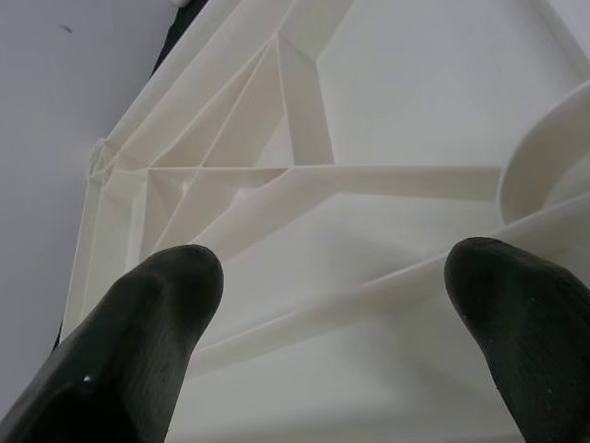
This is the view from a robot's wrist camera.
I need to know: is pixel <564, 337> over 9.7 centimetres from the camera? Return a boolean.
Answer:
False
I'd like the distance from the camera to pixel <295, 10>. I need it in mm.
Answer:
Around 218 millimetres.
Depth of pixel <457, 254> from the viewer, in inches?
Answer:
Around 3.7 inches.
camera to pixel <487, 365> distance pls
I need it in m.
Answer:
Around 0.100 metres.
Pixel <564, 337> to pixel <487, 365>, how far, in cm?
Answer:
Around 4.1 centimetres.
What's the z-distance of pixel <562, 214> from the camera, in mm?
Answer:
Around 92 millimetres.
